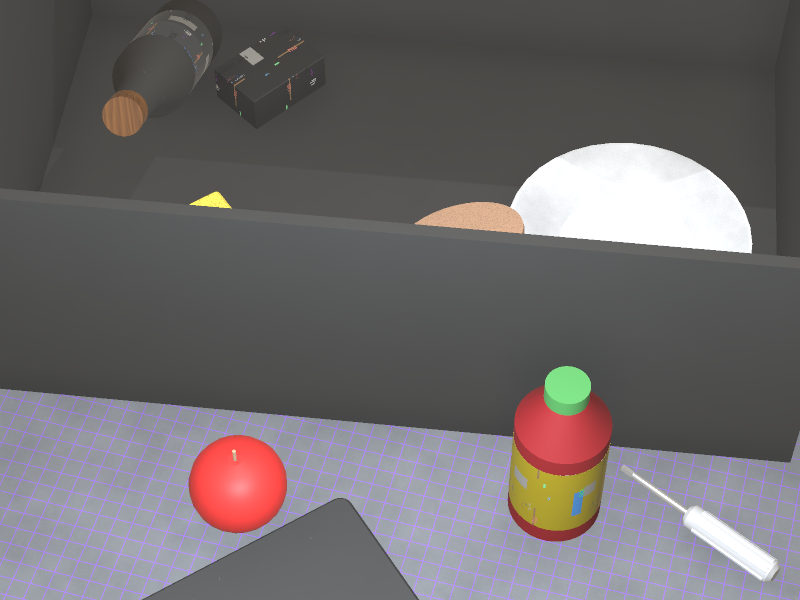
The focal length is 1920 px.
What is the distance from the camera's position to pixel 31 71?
4.841ft

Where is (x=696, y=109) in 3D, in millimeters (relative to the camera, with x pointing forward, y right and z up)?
(1585, 244, 157)

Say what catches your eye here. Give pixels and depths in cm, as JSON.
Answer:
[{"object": "bottle", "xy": [162, 65], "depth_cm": 144.9}]

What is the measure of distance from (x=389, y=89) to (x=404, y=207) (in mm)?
129

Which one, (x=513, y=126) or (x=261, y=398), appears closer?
(x=261, y=398)

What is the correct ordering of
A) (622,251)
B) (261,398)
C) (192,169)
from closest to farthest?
(622,251) → (261,398) → (192,169)

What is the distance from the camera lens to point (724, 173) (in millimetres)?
1543

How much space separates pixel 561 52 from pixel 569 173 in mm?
150

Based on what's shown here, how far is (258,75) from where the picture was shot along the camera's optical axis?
156.3cm

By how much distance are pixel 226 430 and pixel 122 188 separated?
0.25 metres

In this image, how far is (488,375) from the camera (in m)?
1.34

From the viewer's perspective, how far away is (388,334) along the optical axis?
131.1cm

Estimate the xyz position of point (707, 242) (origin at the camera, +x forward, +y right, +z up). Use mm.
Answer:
(1489, 238, 45)

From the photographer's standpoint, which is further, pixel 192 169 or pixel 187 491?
pixel 192 169

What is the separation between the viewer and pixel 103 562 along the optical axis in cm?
133.0

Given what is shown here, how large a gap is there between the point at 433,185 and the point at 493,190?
0.05m

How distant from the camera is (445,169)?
154.5 centimetres

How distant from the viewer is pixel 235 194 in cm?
152.9
